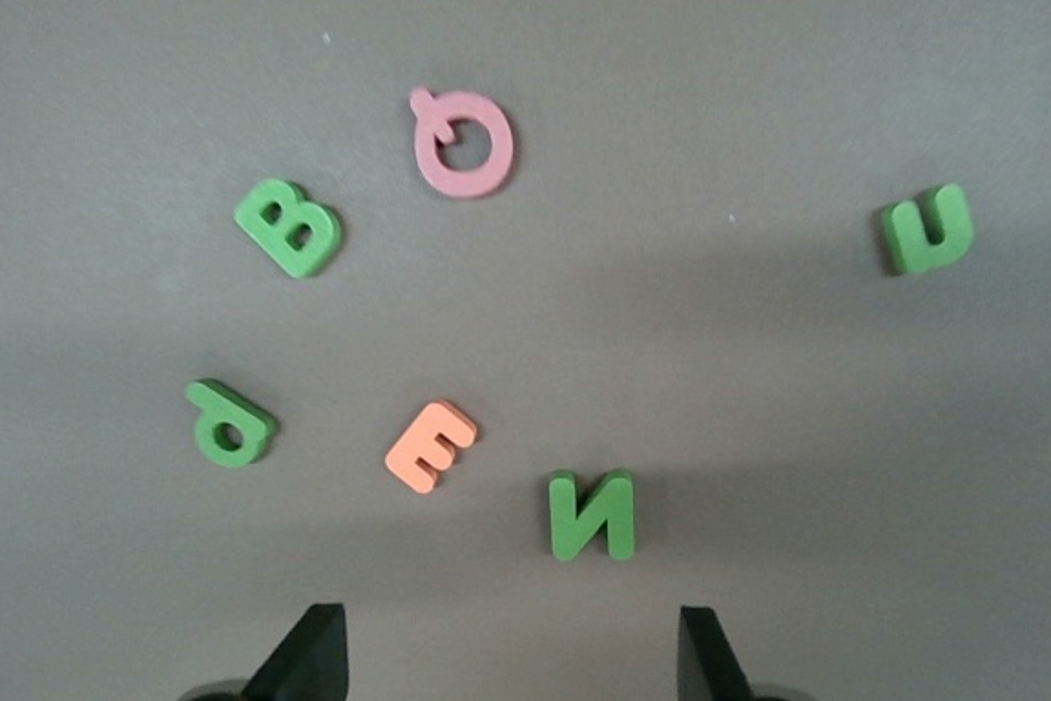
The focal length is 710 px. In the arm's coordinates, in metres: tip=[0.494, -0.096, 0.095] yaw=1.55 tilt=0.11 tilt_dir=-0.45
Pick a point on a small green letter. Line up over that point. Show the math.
Small green letter: pixel (608, 510)
Where the gripper would land: (540, 507)
Gap right in the image ≈ 0.025 m
Gap up in the image ≈ 0.002 m
Image right, in the arm's axes = (cos(yaw), sin(yaw)) = (cos(1.55), sin(1.55)) = (0.021, 1.000)
Image up, in the arm's axes = (-sin(yaw), cos(yaw)) = (-1.000, 0.021)
Move = gap right × image right + gap up × image up = 0.025 × (0.021, 1.000) + 0.002 × (-1.000, 0.021) = (-0.001, 0.025) m
Target = tip + move = (0.494, -0.096) + (-0.001, 0.025) = (0.493, -0.071) m
Length of the move = √((-0.001)² + 0.025²) = 0.025 m
Lined up already (within 0.02 m)? 0.025 ≥ 0.02, so no
